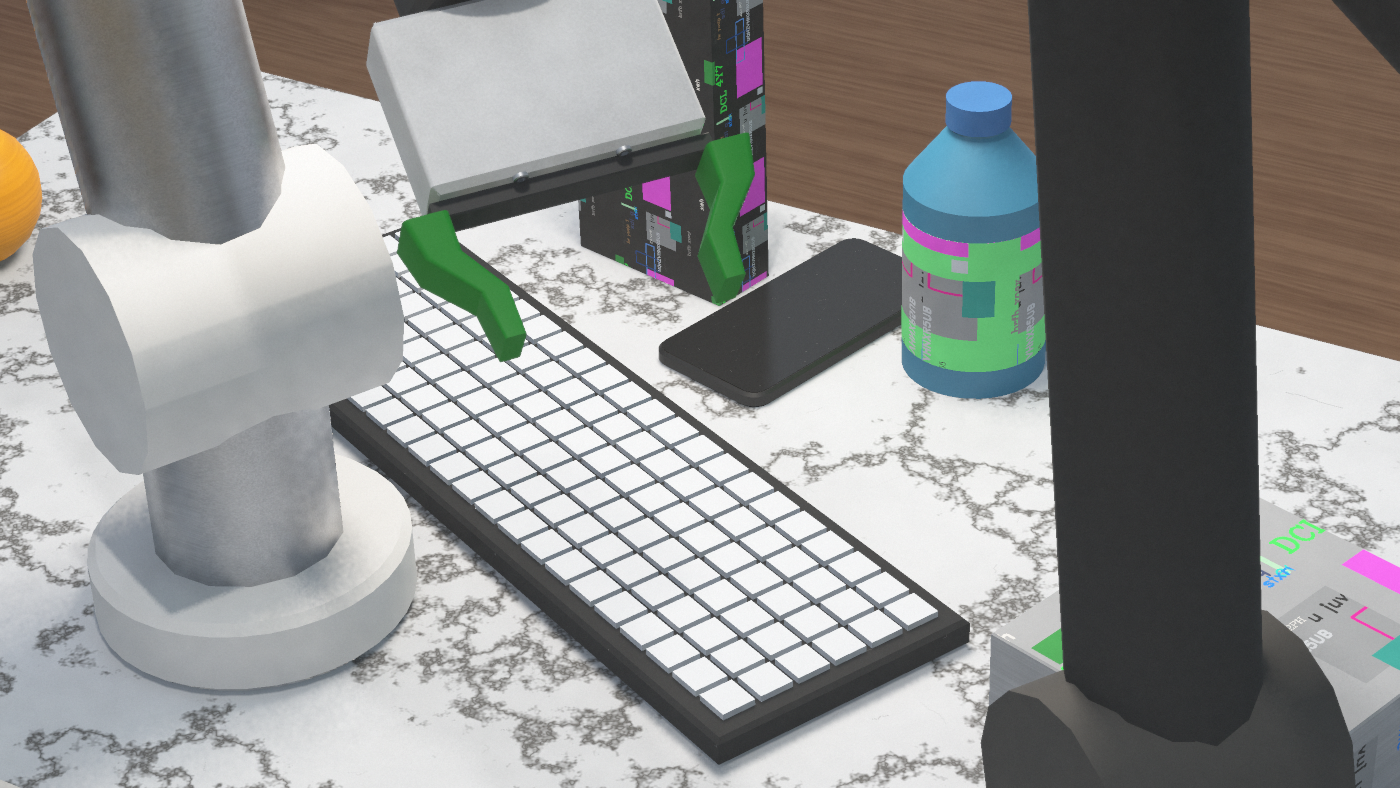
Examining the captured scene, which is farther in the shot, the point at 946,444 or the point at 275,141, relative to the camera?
the point at 946,444

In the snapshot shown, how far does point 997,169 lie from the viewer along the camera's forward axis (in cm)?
137.1

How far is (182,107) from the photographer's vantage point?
1.17 metres

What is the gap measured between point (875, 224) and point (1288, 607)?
6.142 ft

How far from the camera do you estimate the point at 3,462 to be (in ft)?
4.60

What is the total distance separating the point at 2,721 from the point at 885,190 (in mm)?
1952

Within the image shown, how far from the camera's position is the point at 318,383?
1212mm

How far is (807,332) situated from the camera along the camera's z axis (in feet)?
4.79

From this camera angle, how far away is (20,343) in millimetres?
1490

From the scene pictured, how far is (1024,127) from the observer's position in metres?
3.21

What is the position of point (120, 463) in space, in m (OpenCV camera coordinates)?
(-0.234, 0.028, 1.217)

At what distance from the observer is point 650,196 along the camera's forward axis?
1.50 meters

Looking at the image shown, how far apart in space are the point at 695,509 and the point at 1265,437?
0.889 feet

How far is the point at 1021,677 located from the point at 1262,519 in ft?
0.45

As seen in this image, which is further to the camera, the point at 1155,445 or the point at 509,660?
the point at 509,660

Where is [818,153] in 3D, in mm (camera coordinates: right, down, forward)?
(125, -253, 3173)

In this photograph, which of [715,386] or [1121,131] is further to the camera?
[715,386]
